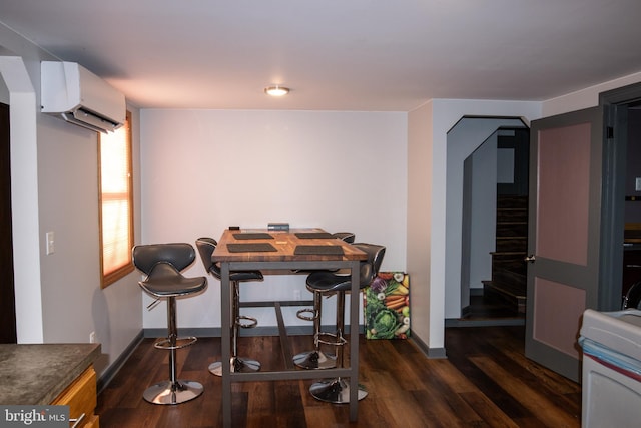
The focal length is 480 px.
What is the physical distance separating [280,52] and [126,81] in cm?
146

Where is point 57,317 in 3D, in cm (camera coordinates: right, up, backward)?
(-161, -63, -295)

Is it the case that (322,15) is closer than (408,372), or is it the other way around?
(322,15)

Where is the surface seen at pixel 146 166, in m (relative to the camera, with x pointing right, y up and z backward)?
(-1.78, 0.48, -4.94)

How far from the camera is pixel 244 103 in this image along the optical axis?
15.2ft

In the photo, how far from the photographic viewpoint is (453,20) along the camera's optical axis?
7.66 feet

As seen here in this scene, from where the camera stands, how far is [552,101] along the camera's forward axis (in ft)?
14.4

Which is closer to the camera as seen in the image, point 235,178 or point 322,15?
point 322,15

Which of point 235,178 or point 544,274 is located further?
point 235,178

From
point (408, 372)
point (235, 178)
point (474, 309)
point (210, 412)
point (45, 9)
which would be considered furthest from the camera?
point (474, 309)

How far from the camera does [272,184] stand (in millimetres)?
5078

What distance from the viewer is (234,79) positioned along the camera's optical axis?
3.60 meters

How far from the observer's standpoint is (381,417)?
3260 millimetres

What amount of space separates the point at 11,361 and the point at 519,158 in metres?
6.69

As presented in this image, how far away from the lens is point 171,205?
4.99m

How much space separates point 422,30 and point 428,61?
641mm

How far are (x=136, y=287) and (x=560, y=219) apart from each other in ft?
12.9

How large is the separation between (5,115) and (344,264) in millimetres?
2090

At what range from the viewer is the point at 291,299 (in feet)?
16.8

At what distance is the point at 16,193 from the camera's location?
2.69m

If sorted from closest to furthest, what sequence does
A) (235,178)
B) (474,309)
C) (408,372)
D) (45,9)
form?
(45,9) → (408,372) → (235,178) → (474,309)

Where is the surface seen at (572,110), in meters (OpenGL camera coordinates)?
(2.15, 0.88, -4.10)

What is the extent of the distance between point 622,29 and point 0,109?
3281 mm
